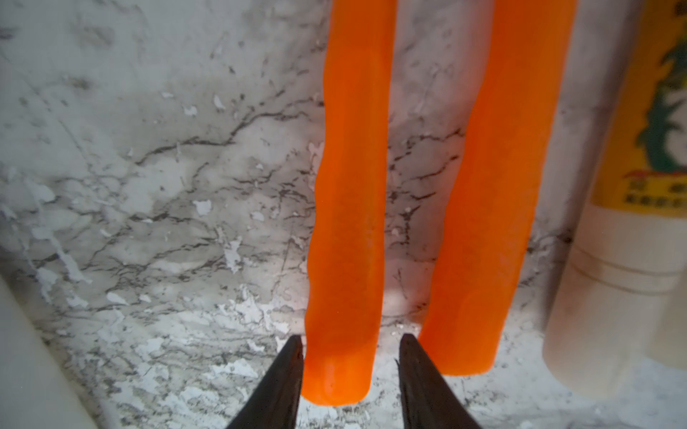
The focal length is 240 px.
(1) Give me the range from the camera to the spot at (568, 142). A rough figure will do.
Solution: Close to 8 cm.
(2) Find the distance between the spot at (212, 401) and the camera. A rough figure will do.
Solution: Depth: 13 cm.
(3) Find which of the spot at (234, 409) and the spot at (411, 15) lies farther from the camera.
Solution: The spot at (234, 409) sits farther back.
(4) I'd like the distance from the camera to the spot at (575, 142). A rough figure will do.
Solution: Roughly 8 cm.
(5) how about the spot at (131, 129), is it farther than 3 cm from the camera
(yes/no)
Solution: yes
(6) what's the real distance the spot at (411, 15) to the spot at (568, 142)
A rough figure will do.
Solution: Around 6 cm.
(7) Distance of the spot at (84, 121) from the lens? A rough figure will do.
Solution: It's roughly 8 cm from the lens.
